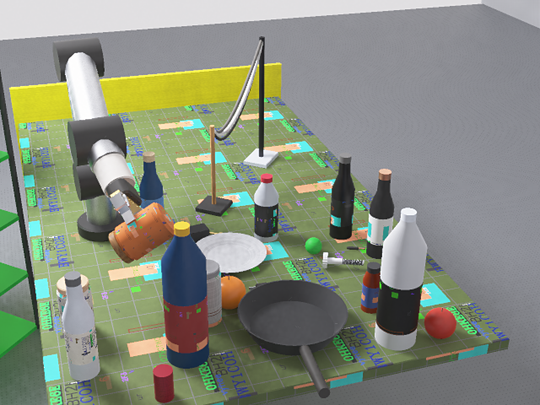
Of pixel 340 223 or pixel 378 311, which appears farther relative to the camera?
pixel 340 223

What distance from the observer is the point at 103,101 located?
1765mm

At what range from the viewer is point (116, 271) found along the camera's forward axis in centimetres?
187.9

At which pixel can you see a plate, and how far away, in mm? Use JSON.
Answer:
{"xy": [233, 251], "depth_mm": 1960}

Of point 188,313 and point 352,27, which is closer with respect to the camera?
point 188,313

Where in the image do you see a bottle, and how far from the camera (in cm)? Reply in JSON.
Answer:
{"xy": [266, 210], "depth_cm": 196.2}

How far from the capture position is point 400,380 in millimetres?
2433

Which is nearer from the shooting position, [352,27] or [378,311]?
[378,311]

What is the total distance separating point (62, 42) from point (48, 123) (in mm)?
859

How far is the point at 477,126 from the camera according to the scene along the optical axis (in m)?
4.282

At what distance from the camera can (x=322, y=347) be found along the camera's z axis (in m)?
1.618

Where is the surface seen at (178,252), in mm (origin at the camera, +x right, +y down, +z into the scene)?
(-173, 95, 1457)

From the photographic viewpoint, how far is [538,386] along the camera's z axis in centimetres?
241.6

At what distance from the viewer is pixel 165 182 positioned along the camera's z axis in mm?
2304

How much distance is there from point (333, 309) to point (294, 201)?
21.73 inches

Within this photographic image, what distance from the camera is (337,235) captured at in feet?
6.623

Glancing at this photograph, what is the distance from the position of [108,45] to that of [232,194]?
363.2cm

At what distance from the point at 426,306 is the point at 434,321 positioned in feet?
0.443

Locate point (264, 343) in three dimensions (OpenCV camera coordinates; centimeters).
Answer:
(-1.1, 29.3, 159.8)
